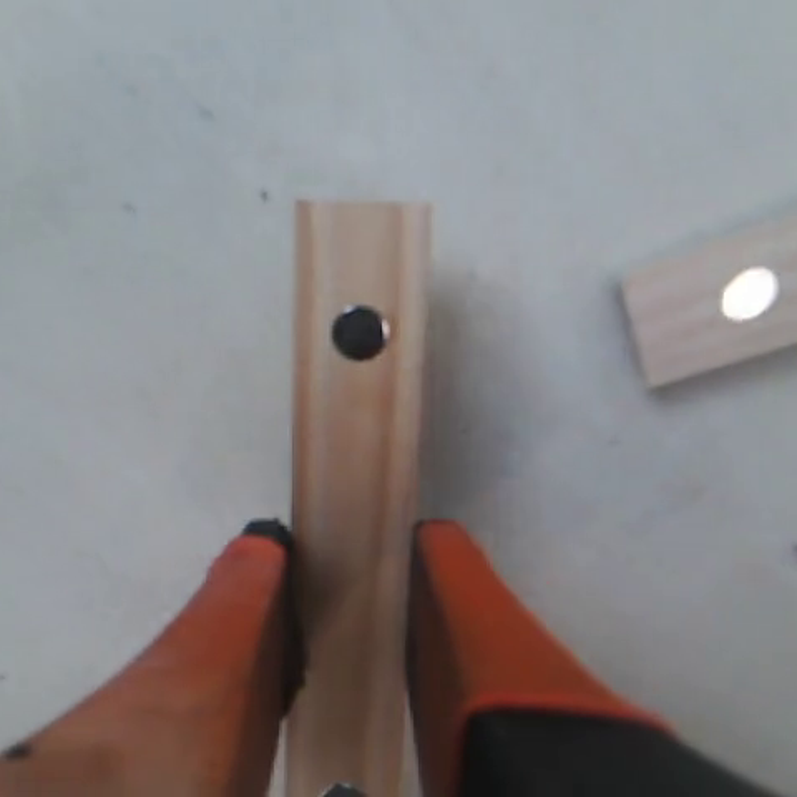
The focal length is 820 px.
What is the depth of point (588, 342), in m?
0.13
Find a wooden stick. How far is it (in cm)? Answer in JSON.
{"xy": [362, 249], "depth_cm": 9.6}
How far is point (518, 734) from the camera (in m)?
0.06
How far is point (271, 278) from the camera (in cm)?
12.9
